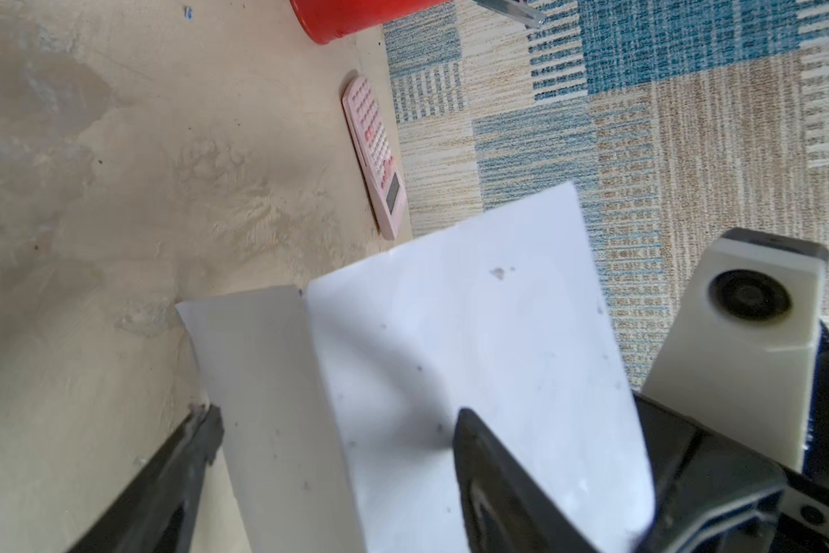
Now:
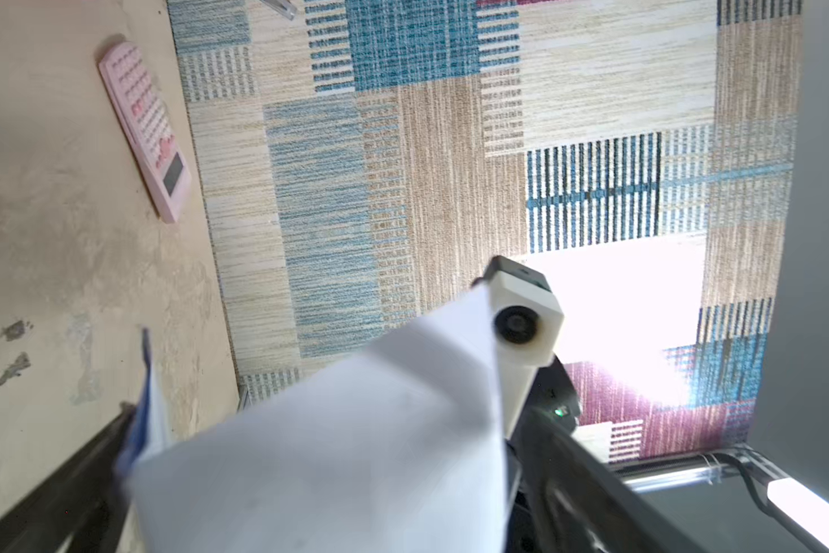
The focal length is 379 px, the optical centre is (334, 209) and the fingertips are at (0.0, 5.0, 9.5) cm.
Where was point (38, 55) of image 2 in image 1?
[306, 98]
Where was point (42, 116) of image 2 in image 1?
[309, 148]
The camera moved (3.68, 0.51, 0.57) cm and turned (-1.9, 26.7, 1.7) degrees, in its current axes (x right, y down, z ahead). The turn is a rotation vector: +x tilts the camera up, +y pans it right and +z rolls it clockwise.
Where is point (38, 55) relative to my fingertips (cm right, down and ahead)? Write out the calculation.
In image 1: (306, 98)
Lens distortion: small
Corrected for the turn = (306, 98) rotated by (1.9, -26.7, -1.7) degrees = (101, 68)
Parallax in x = 101 - 38 = 63 px
Pixels from centre = 101 - 334 = -233 px
Depth = (focal length * move right - pixels from centre * move ahead) / parallax = (379 * 3.68 - (-233) * 0.57) / 63 = (1394.72 - (-132.81)) / 63 = 1527.53 / 63 = 24.2 cm
Right of the camera ~ -18.9 cm
Down from the camera ~ -9.2 cm
Offset = (right, down, depth) - fingertips = (-18.9, -9.2, 24.2) - (0.0, 5.0, 9.5) = (-18.9, -14.2, 14.7) cm
Between the fingers? no
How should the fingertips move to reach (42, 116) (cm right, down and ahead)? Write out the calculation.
In image 1: (309, 148)
Lens distortion: small
Corrected for the turn = (309, 148) rotated by (1.9, -26.7, -1.7) degrees = (108, 128)
Parallax in x = 108 - 42 = 66 px
Pixels from centre = 108 - 334 = -226 px
Depth = (focal length * move right - pixels from centre * move ahead) / parallax = (379 * 3.68 - (-226) * 0.57) / 66 = (1394.72 - (-128.82)) / 66 = 1523.54 / 66 = 23.1 cm
Right of the camera ~ -17.8 cm
Down from the camera ~ -5.3 cm
Offset = (right, down, depth) - fingertips = (-17.8, -5.3, 23.1) - (0.0, 5.0, 9.5) = (-17.8, -10.3, 13.6) cm
Between the fingers? no
